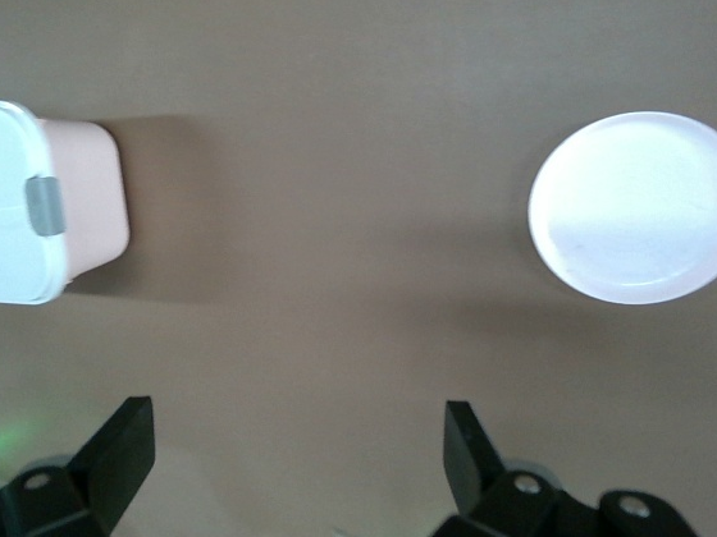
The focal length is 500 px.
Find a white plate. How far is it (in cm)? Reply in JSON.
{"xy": [635, 201], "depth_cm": 47.3}
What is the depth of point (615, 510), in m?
0.096
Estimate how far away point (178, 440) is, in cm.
75.4
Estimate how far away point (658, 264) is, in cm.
47.6
